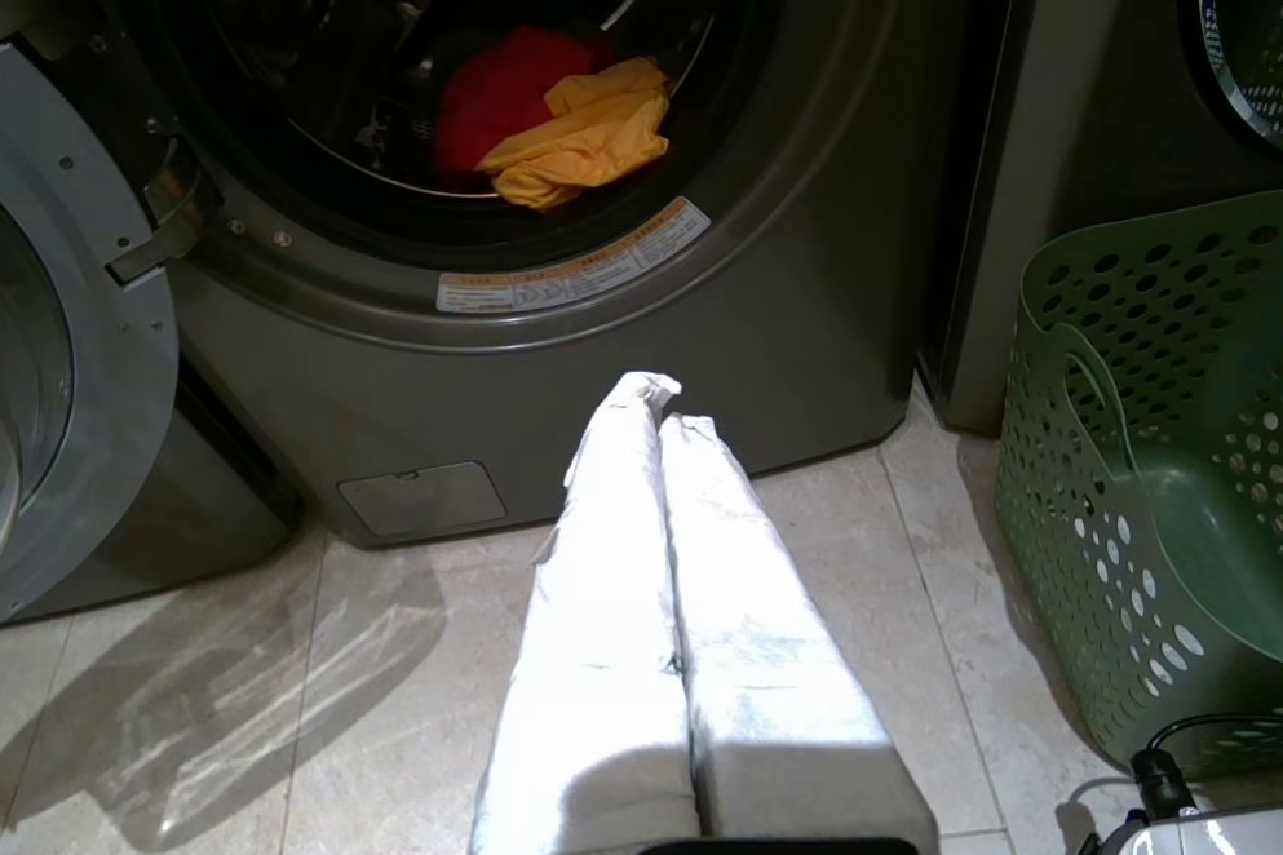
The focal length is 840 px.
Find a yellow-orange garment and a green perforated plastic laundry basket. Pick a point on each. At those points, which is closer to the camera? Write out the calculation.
Yellow-orange garment: pixel (569, 156), depth ≈ 71.4 cm
Green perforated plastic laundry basket: pixel (1200, 479), depth ≈ 82.5 cm
Comparison: 71.4 < 82.5
Answer: yellow-orange garment
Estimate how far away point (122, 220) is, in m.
0.556
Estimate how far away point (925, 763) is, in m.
0.748
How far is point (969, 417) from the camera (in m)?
0.909
